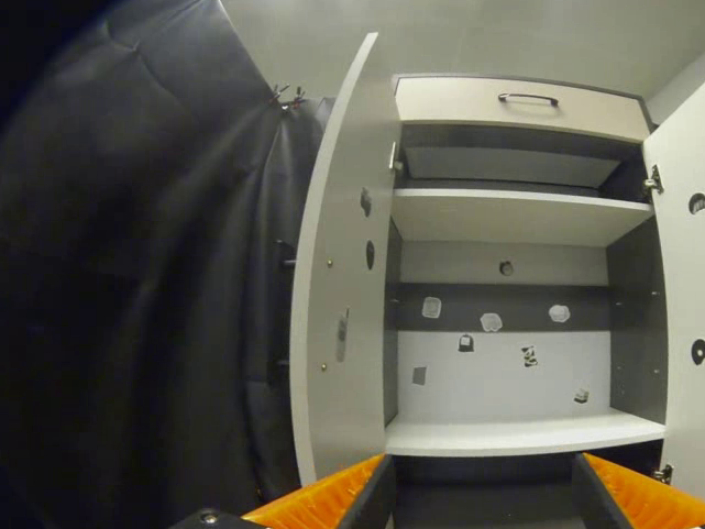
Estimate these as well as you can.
Q: the depth at the white shoe cabinet near [506, 432]?
A: 19.6 inches
Q: Which is nearer in depth, pixel [455, 42] or pixel [274, 174]?
A: Pixel [274, 174]
Q: How much distance separates the camera from pixel [438, 306]?
A: 29.7 inches
Q: Relative to the camera, is pixel [676, 116] farther off than pixel [640, 373]? (yes/no)
A: No
Q: Please report the distance between the lens and pixel [428, 206].
A: 24.9 inches
Q: Quick check: how far is pixel [425, 300] from the white shoe cabinet near [506, 432]?
A: 14.6 inches
Q: Could you work out the distance between pixel [438, 306] and pixel [428, 206]?
A: 10.4 inches
